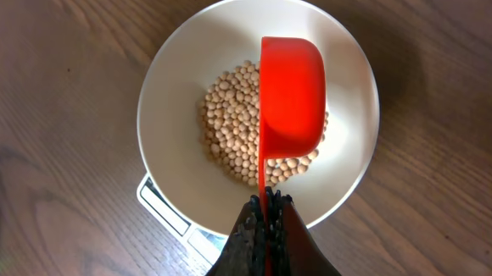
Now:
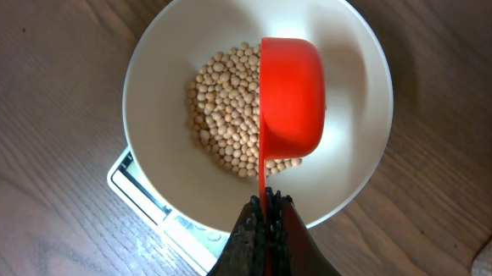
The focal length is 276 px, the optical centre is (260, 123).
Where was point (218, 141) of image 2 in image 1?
[228, 154]
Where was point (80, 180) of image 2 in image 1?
[115, 197]
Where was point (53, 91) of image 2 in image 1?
[92, 120]
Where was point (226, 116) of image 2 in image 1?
[234, 129]
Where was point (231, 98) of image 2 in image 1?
[237, 113]
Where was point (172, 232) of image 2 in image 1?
[195, 242]
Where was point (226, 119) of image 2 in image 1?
[234, 132]
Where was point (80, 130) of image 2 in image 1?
[114, 152]
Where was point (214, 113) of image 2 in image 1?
[223, 127]
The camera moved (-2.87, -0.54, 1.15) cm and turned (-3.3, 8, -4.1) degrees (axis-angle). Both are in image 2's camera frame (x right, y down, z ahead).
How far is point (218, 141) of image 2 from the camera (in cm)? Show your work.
Same point in image 1: (228, 154)
Lens distortion: small
Corrected for the turn = (228, 154) rotated by (3.3, -8, 4.1) degrees = (187, 135)
Shift in x = 187 − 218 = -31 px
Pixels from centre = 187 − 260 = -73 px
Depth = (focal length × move right − pixels from centre × move ahead) / shift = (276 × (-2.87) − (-73) × 1.15) / (-31) = (-792.12 − (-83.95)) / (-31) = -708.17 / (-31) = 22.8 cm
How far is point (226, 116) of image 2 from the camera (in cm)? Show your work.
Same point in image 1: (234, 129)
Lens distortion: small
Corrected for the turn = (234, 129) rotated by (3.3, -8, 4.1) degrees = (195, 110)
Shift in x = 195 − 226 = -31 px
Pixels from centre = 195 − 260 = -65 px
Depth = (focal length × move right − pixels from centre × move ahead) / shift = (276 × (-2.87) − (-65) × 1.15) / (-31) = (-792.12 − (-74.75)) / (-31) = -717.37 / (-31) = 23.1 cm
